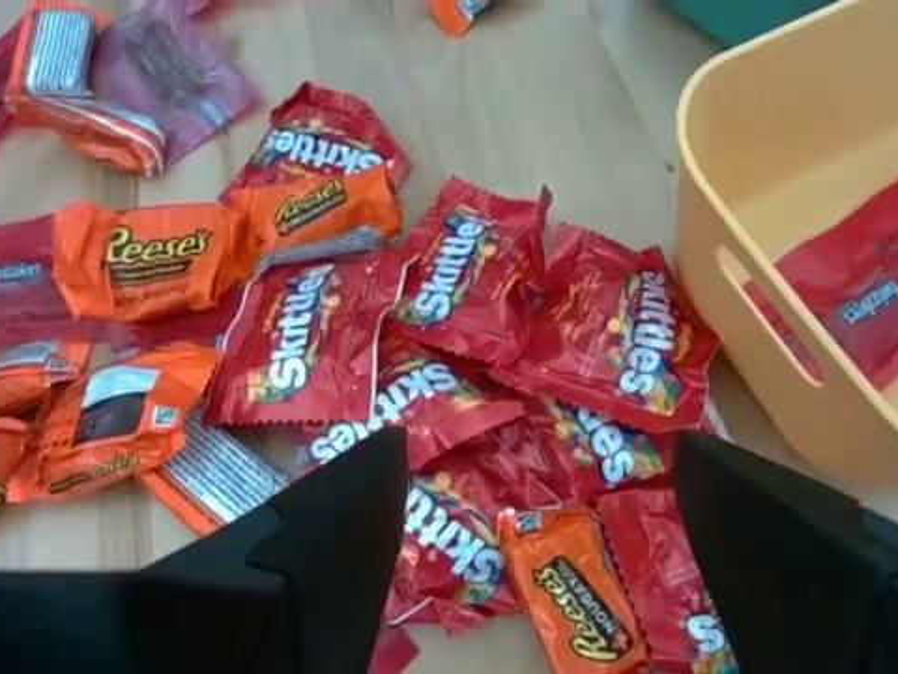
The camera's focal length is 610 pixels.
<question>Compute the distance along the gripper's forward axis from the finger tips to the orange candy packet at pixel (552, 543). Reply in plain English.</question>
<answer>Approx. 5.7 cm.</answer>
<question>How far away along the pointing direction is the orange bin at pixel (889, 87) from the gripper fingertips? Reply in plain English.</question>
<answer>Still 15.3 cm.</answer>
<question>Give me the side offset to the orange bin, measured from the fingertips. Reply in plain English.</question>
<answer>For the orange bin: 14.2 cm to the right.</answer>
<question>The orange candy packet at pixel (552, 543) — how much sideways and how much up or down to line up? Reply in plain English.</question>
<answer>About 0.9 cm to the right and 6.8 cm down.</answer>
<question>Left or right of the gripper: the reddish packet at pixel (620, 354)? Reply in plain English.</question>
<answer>My answer: right.</answer>
<question>How far in front of the tool tip does the reddish packet at pixel (620, 354) sit along the gripper's pointing direction, ignoring sideways offset? Reply in plain English.</question>
<answer>Approx. 9.9 cm.</answer>
<question>For the gripper to line up with the orange bin, what vertical move in the gripper's frame is needed? Reply in plain English.</question>
<answer>You need 6.5 cm up.</answer>
